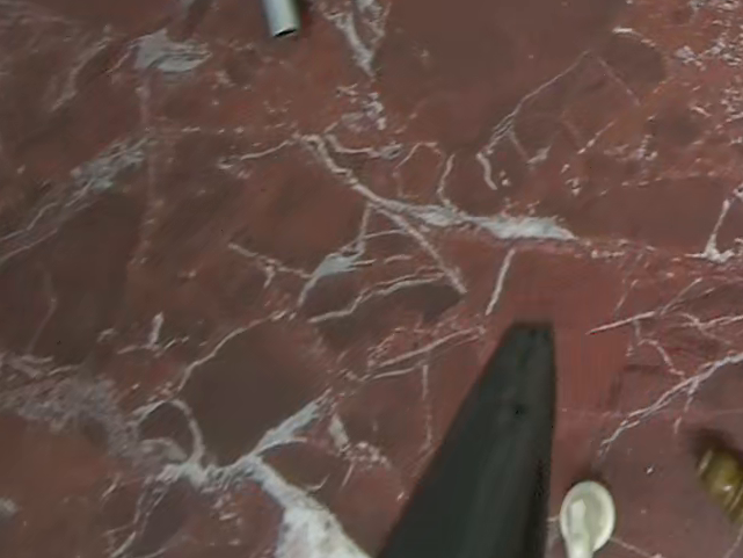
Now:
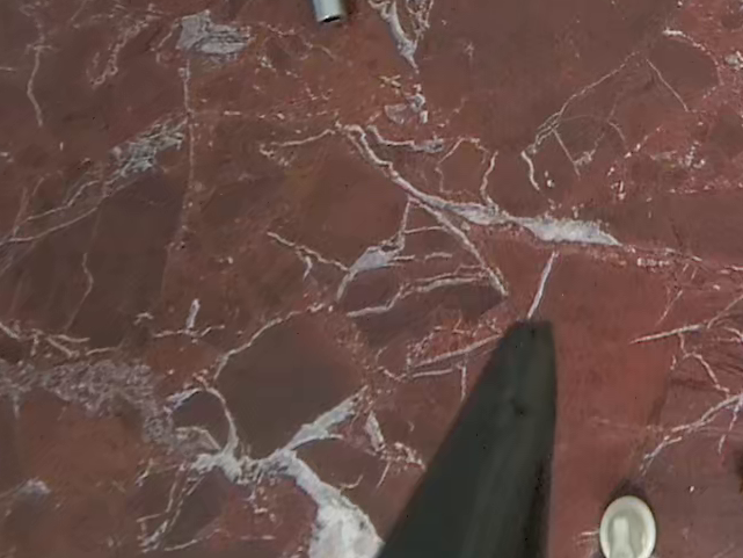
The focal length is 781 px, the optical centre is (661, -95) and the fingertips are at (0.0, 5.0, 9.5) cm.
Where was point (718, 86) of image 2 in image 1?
[667, 80]
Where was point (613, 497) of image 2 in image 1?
[572, 482]
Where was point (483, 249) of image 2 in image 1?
[442, 250]
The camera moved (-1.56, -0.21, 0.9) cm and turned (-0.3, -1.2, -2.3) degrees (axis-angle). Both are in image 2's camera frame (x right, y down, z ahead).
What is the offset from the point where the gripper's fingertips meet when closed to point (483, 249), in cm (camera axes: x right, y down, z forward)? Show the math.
In image 1: (442, 250)
Lens distortion: small
With the camera's turn undone = (442, 250) rotated by (0.3, 1.2, 2.3) degrees = (447, 234)
Disparity in x = 447 − 483 = -36 px
Pixels from centre = 447 − 661 = -214 px
Depth = (focal length × move right − pixels from centre × move ahead) ÷ disparity = (781 × (-1.56) − (-214) × 0.9) ÷ (-36) = (-1218.36 − (-192.6)) ÷ (-36) = -1025.76 ÷ (-36) = 28.5 cm
Right of the camera ≈ -6.5 cm
Down from the camera ≈ 11.8 cm
From the fingertips = (right, down, depth) − fingertips = (-6.5, 11.8, 28.5) − (0.0, 5.0, 9.5) = (-6.5, 6.8, 19.0) cm
Between the fingers? no
